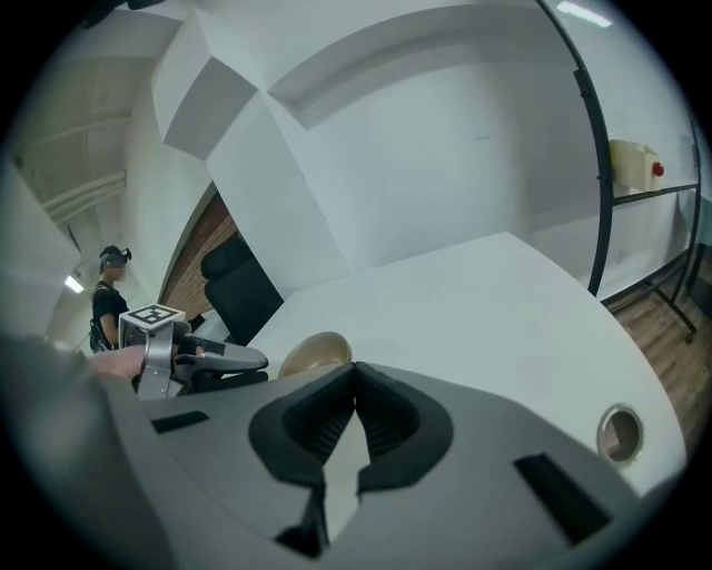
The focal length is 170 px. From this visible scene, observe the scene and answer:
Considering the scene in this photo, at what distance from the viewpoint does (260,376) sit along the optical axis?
0.188 m

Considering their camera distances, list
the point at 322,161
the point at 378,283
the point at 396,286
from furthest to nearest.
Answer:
the point at 322,161 → the point at 378,283 → the point at 396,286

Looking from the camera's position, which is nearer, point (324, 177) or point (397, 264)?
point (397, 264)

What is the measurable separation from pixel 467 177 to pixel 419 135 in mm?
213

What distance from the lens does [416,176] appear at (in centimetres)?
50.2

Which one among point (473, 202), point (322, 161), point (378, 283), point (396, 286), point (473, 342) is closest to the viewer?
point (473, 342)

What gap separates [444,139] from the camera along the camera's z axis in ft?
1.344

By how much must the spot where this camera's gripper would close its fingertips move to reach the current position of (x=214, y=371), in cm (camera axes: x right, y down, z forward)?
(-14.8, 4.6, 3.2)

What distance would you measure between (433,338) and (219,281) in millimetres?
1041

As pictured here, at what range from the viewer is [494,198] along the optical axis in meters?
0.455

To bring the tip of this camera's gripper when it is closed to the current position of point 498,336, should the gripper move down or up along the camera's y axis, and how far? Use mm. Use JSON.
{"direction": "down", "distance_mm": 21}

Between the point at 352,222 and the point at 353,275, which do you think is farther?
the point at 352,222

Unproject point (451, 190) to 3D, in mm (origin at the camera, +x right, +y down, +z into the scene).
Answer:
(331, -313, 493)

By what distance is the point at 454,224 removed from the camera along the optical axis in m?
0.548

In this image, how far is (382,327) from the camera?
0.303 m

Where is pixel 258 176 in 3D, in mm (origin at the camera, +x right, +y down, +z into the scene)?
(-326, -354, 465)

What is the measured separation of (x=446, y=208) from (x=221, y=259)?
42.47 inches

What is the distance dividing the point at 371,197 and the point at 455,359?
1.888 feet

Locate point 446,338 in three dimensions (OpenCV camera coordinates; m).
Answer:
(0.134, 0.084, 0.222)

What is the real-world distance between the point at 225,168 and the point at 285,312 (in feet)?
1.966

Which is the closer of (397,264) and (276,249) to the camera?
(397,264)

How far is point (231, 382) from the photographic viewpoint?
155 mm

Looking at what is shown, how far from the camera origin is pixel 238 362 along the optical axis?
0.157 meters

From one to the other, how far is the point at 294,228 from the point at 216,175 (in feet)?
1.439

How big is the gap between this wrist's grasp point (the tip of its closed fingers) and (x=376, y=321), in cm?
22.5

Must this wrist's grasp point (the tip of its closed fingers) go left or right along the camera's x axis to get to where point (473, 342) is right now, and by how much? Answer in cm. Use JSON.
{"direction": "right", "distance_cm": 16.9}

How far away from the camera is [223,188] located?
1.714ft
